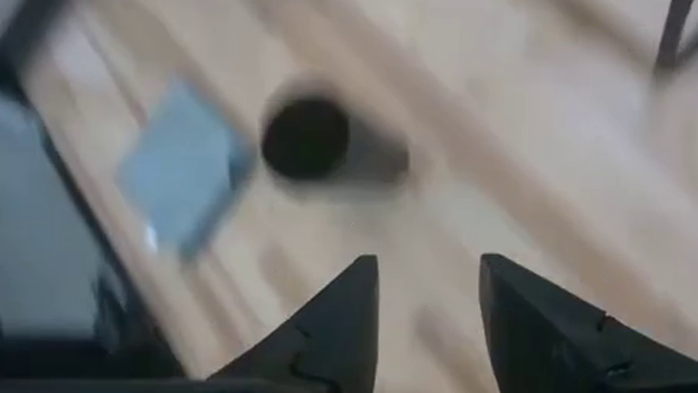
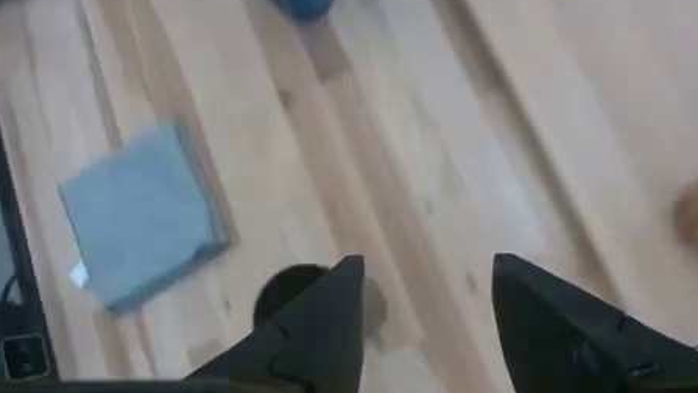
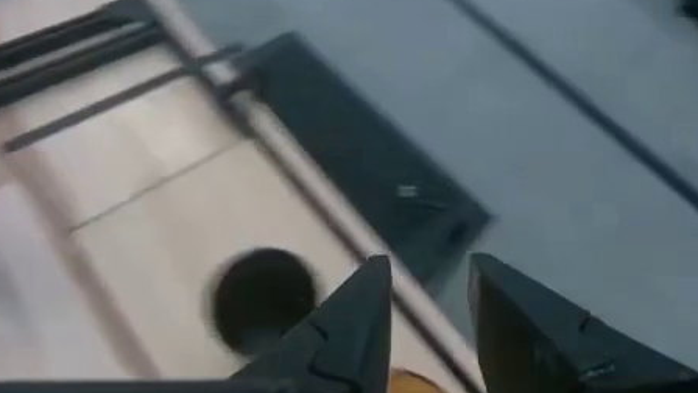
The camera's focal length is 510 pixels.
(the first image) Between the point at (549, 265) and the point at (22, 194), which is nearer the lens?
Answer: point at (549, 265)
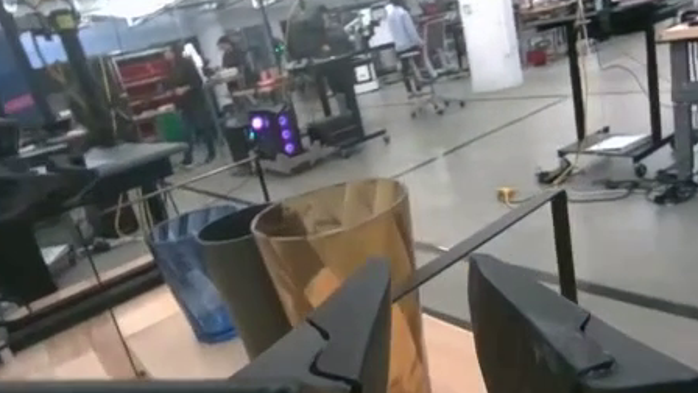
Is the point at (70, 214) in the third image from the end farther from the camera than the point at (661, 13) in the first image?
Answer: Yes
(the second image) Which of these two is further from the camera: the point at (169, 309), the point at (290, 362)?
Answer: point at (169, 309)
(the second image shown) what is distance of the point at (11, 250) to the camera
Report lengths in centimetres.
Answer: 56.8
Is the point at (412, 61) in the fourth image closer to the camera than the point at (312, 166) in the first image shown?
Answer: No
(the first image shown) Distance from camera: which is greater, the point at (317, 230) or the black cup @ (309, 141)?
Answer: point at (317, 230)
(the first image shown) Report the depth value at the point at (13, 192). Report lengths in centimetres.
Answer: 73.2
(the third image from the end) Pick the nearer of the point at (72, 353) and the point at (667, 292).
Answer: point at (667, 292)
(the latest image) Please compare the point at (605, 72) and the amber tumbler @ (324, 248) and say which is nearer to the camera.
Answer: amber tumbler @ (324, 248)
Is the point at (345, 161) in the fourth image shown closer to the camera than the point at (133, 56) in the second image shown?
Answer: No
